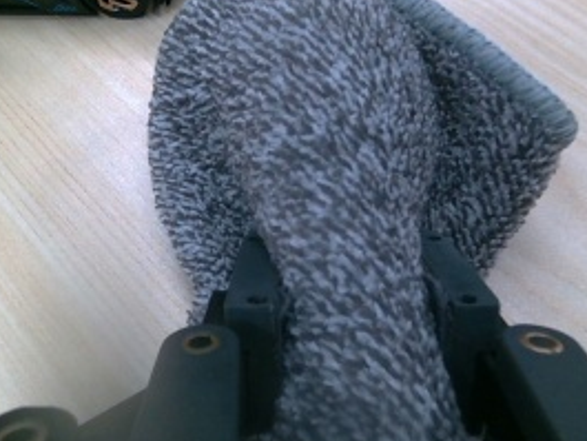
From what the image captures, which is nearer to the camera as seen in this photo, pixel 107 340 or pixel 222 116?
pixel 222 116

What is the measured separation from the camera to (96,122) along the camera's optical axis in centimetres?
14.1

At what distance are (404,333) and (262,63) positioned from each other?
5.3 centimetres

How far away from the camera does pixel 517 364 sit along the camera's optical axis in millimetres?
63

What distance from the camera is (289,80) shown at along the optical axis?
0.085 metres

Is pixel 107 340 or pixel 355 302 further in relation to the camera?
pixel 107 340

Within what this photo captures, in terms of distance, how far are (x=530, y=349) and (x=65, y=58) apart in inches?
5.98

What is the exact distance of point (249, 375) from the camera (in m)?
0.070

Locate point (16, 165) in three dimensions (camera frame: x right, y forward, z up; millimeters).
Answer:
(-78, 136, 15)

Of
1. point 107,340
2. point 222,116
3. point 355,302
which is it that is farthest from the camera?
point 107,340

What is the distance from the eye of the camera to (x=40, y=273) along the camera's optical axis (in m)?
0.121

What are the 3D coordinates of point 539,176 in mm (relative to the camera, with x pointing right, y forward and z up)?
(47, 92, 8)

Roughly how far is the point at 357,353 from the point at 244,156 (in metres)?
0.038

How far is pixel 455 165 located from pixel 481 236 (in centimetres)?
1.6

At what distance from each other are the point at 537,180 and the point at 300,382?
6.0cm

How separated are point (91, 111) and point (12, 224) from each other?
0.130 ft

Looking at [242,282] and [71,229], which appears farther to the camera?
[71,229]

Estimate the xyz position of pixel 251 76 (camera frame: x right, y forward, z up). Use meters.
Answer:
(-0.008, 0.087, 0.026)

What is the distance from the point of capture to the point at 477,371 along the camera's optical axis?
71 mm

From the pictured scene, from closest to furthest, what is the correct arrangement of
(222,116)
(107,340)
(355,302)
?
(355,302) → (222,116) → (107,340)

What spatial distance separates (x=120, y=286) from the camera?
11.9 cm

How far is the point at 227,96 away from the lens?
0.090m

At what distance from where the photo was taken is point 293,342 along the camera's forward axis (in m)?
0.072
